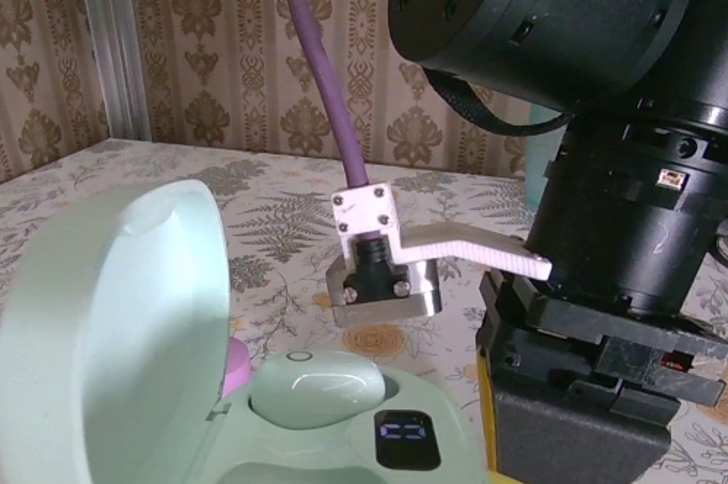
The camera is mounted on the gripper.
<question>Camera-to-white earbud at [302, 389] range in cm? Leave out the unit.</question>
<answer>8.5</answer>
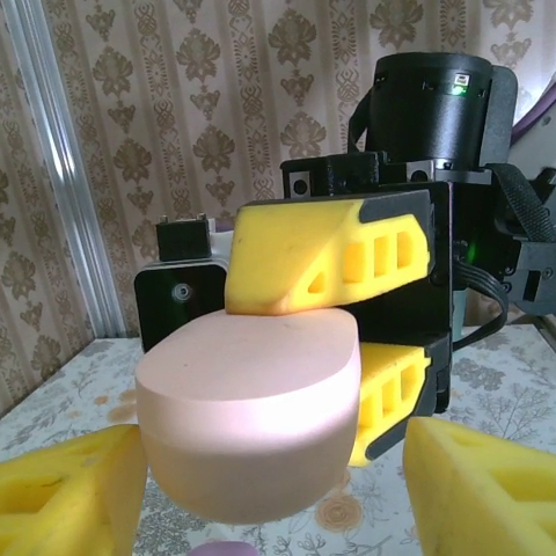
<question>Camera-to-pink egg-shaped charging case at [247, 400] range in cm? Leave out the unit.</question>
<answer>6.5</answer>
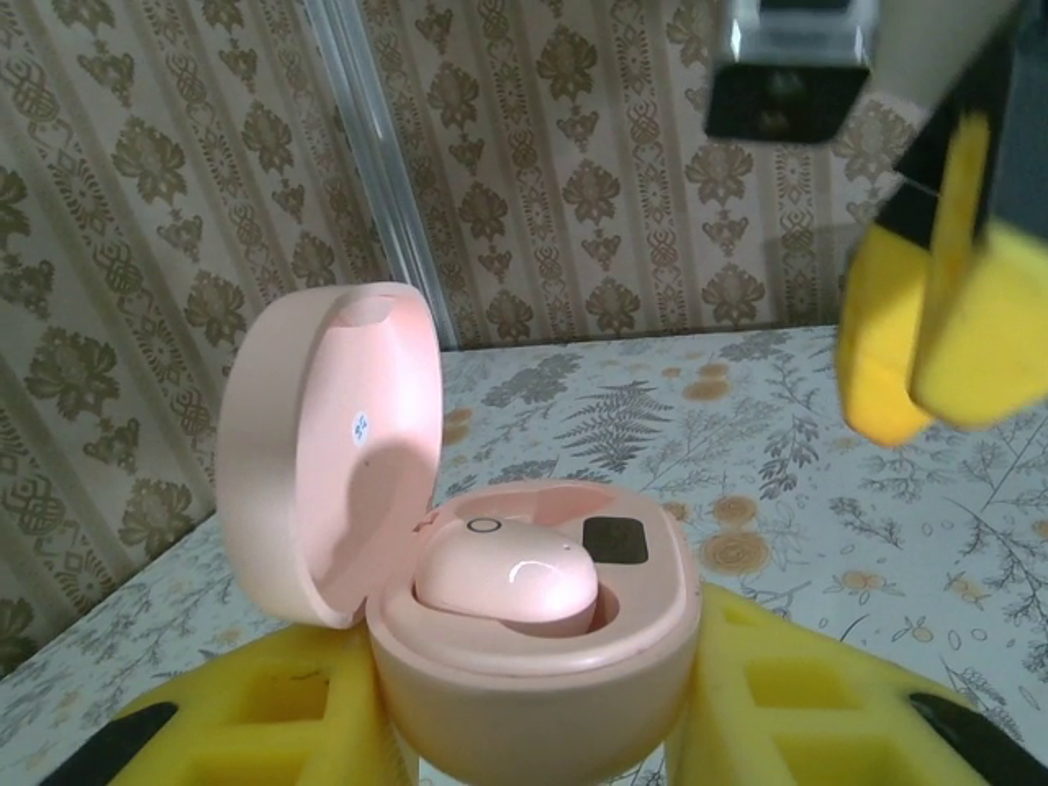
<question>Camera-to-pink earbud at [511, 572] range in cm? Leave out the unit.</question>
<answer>6.8</answer>
